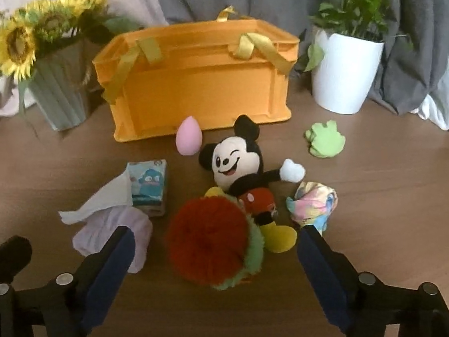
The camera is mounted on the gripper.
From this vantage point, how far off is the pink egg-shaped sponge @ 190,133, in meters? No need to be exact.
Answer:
Depth: 0.34 meters.
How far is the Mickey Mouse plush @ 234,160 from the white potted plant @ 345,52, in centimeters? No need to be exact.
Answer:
Estimated: 27 centimeters.
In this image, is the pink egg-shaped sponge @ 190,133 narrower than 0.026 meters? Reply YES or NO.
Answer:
NO.
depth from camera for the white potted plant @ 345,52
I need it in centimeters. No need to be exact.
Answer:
I'd say 33 centimeters.
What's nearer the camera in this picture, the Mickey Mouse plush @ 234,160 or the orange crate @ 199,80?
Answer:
That's the Mickey Mouse plush.
